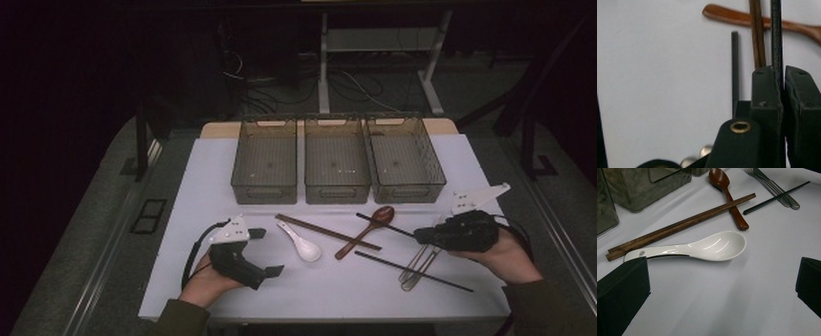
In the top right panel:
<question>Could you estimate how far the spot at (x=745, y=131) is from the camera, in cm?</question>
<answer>roughly 6.8 centimeters</answer>
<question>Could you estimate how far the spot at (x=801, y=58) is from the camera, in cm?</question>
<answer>roughly 20.0 centimeters</answer>
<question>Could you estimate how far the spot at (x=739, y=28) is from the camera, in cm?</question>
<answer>roughly 23.3 centimeters</answer>
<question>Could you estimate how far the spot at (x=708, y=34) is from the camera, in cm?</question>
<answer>roughly 24.1 centimeters</answer>
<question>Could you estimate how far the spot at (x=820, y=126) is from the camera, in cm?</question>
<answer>roughly 7.0 centimeters</answer>
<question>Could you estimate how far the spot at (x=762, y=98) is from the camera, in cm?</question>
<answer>roughly 7.9 centimeters</answer>
